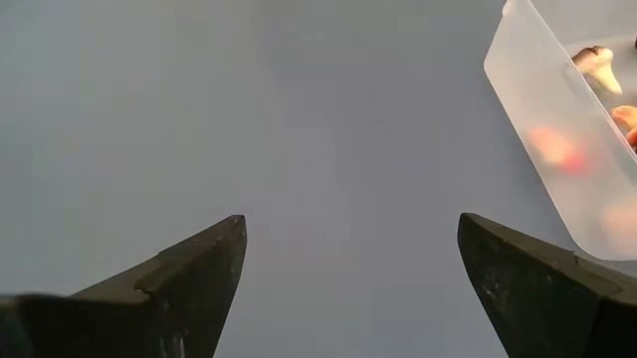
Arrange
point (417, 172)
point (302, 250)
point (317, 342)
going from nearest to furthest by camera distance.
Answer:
point (317, 342) < point (302, 250) < point (417, 172)

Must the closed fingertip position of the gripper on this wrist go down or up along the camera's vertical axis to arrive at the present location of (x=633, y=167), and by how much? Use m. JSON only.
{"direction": "up", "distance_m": 0.024}

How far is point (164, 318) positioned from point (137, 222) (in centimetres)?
17.2

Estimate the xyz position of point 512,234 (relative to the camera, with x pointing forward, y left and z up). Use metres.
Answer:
(0.088, -0.053, -0.015)

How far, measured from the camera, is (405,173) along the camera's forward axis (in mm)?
222

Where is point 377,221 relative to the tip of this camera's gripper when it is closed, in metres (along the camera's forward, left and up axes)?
(0.100, -0.028, -0.009)

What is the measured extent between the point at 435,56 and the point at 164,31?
0.232m

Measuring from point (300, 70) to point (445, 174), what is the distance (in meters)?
0.138

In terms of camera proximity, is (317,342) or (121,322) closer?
(121,322)

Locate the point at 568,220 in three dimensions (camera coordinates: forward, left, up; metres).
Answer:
(0.203, -0.159, -0.026)

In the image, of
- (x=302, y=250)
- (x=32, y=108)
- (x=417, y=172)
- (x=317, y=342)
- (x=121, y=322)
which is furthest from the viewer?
(x=32, y=108)

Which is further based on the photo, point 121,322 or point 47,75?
point 47,75

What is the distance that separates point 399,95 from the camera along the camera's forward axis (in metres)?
0.249

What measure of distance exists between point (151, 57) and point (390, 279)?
25.5 cm

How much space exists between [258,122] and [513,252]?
194 millimetres

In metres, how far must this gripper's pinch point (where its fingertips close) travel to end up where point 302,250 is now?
0.098

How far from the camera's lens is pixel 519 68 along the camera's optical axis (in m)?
0.216

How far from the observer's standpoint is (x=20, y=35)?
0.908 feet

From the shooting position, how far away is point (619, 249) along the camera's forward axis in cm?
17.3

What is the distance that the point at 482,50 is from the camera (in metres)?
0.268

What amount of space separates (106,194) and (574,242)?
309mm

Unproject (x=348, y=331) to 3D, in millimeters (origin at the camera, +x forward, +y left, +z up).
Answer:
(183, -17, -87)

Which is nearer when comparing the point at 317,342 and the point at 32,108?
the point at 317,342

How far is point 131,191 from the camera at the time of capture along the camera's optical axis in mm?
218

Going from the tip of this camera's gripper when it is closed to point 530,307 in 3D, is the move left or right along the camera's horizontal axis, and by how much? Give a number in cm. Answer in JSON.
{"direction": "right", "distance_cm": 3.9}

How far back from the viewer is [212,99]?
0.248m

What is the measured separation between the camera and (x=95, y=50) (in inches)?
10.62
